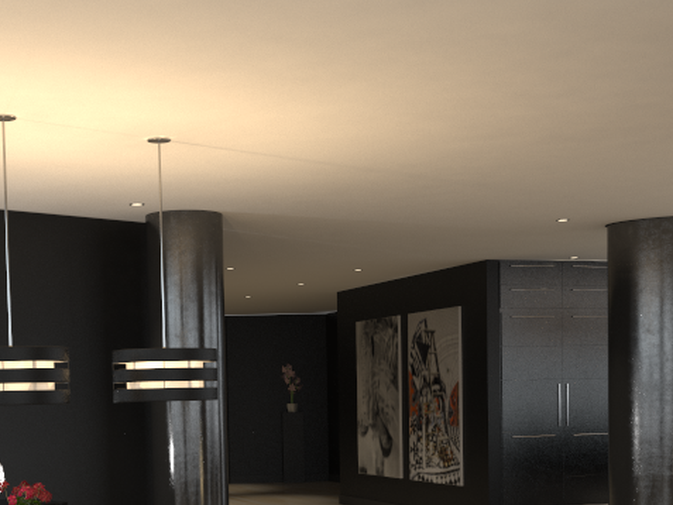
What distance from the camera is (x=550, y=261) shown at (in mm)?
13079

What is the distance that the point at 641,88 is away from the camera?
5.79 meters

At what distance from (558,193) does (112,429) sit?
11.5 ft

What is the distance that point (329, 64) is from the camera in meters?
5.14

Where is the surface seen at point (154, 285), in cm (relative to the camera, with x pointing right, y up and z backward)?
(-128, -23, -882)

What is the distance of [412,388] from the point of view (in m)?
14.1

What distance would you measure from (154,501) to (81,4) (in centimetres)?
517

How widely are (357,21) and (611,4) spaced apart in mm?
861

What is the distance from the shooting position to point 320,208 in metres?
8.96

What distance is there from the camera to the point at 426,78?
5.44m

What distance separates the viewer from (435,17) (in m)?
4.60

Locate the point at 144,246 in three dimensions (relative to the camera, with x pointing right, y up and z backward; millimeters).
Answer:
(-1421, 51, -9298)

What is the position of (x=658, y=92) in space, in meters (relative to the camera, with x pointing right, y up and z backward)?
(1.41, 0.68, -5.88)

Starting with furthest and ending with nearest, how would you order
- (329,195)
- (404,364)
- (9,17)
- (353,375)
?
1. (353,375)
2. (404,364)
3. (329,195)
4. (9,17)

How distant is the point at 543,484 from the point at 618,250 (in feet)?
11.3

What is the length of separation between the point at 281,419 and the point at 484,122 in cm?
1431

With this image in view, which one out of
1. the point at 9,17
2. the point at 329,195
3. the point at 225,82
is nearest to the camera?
the point at 9,17

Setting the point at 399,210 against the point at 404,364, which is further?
the point at 404,364

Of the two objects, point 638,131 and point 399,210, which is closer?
point 638,131

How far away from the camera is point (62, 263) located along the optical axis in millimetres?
8760

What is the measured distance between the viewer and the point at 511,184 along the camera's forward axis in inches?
324

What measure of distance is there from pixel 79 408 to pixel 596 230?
15.2 feet
